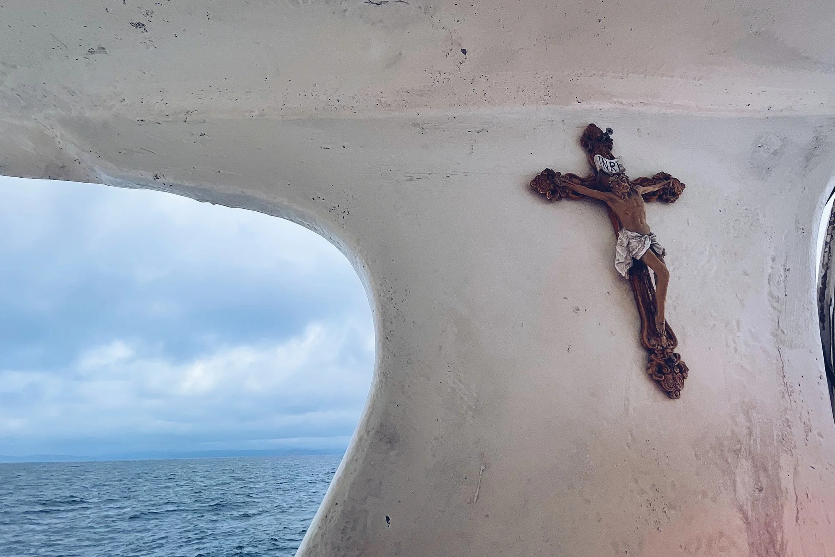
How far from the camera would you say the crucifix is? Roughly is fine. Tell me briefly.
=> The camera depth at the crucifix is 54 cm.
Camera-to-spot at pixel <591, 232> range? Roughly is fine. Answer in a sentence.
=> In this image, the depth of the spot at pixel <591, 232> is roughly 56 cm.
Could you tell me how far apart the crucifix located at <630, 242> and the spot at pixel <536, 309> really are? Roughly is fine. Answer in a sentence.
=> A straight line from the crucifix located at <630, 242> to the spot at pixel <536, 309> would be 10 cm long.
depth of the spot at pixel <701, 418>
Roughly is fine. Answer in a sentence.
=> The camera depth at the spot at pixel <701, 418> is 51 cm.
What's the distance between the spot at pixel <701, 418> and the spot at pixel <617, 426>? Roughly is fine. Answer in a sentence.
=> A straight line from the spot at pixel <701, 418> to the spot at pixel <617, 426> would be 7 cm long.
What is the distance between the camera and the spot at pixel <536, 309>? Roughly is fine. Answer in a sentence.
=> The camera depth at the spot at pixel <536, 309> is 53 cm.
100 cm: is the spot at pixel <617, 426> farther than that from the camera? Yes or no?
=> No
